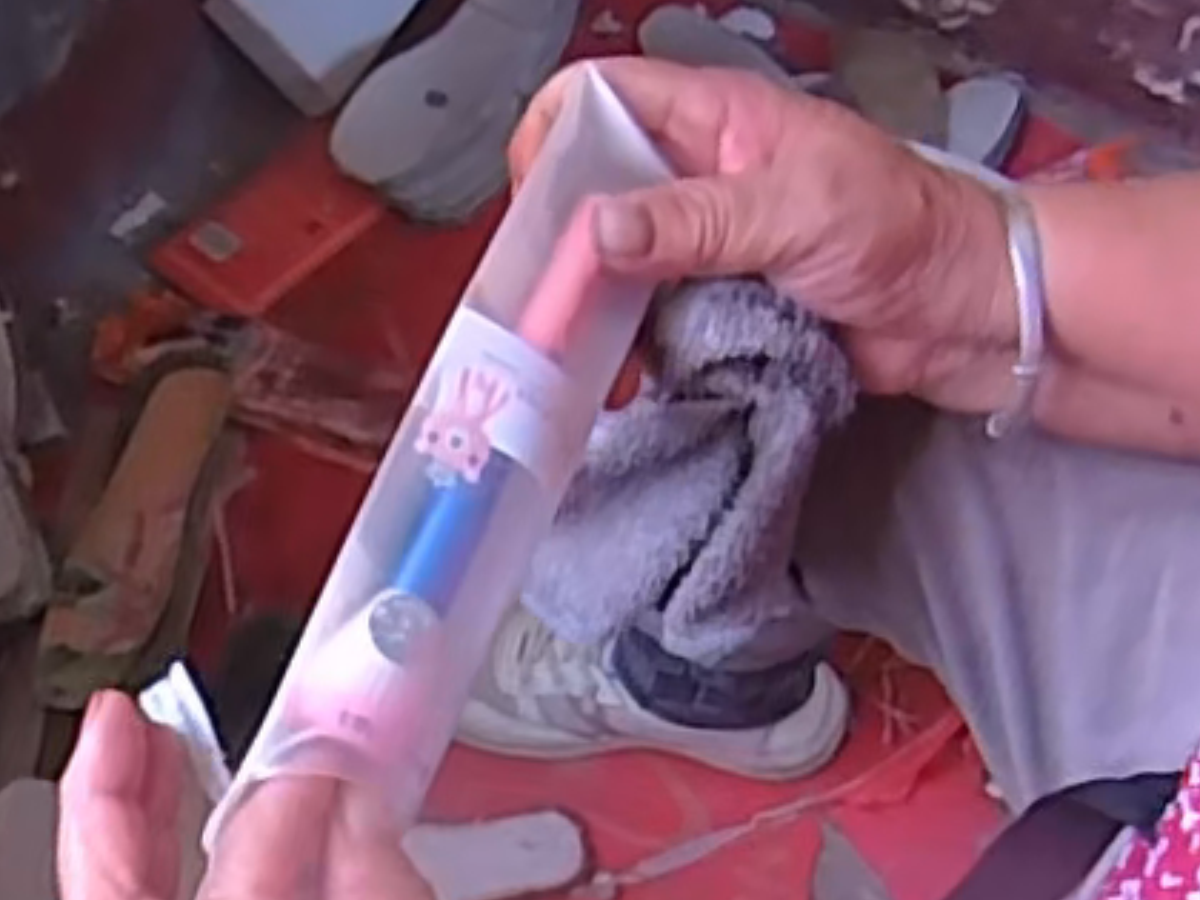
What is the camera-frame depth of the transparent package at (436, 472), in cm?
34.8
